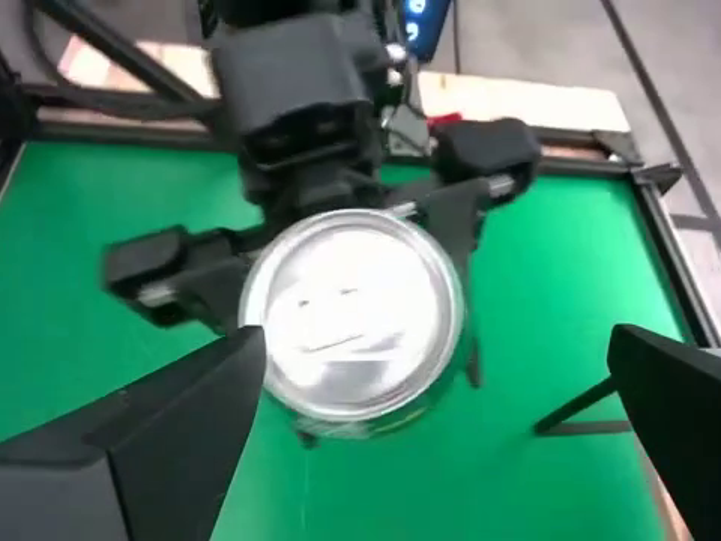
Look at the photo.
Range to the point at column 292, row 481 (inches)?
15.6 in
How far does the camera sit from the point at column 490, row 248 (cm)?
54.1 cm
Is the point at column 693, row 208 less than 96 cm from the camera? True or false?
False
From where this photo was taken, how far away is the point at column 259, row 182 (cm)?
20.1 cm
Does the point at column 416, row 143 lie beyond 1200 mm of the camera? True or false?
False
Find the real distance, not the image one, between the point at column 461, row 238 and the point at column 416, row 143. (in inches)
16.0 in
